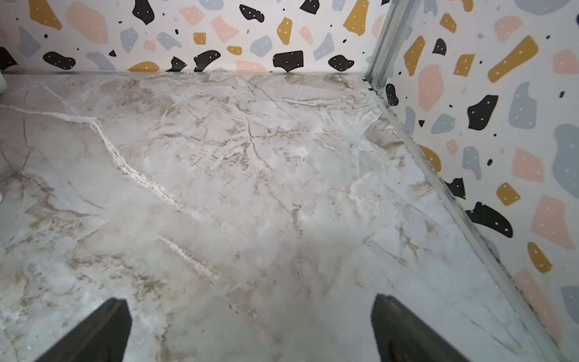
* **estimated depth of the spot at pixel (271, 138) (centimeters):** 33.6
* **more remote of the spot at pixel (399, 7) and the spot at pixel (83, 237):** spot at pixel (399, 7)
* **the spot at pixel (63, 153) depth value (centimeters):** 26.7
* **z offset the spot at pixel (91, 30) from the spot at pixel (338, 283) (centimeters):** 12.7
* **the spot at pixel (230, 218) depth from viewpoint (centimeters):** 25.4
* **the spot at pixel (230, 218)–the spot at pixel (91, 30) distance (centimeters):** 38.3
